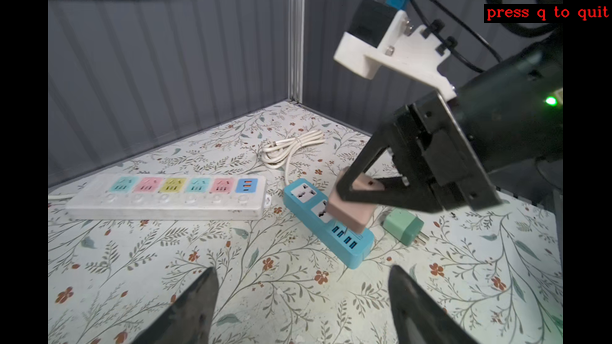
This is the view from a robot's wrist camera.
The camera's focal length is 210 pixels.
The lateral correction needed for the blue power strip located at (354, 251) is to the right.
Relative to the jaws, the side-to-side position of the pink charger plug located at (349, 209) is 4.5cm to the right.
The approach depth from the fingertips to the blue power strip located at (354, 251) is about 13.5cm.
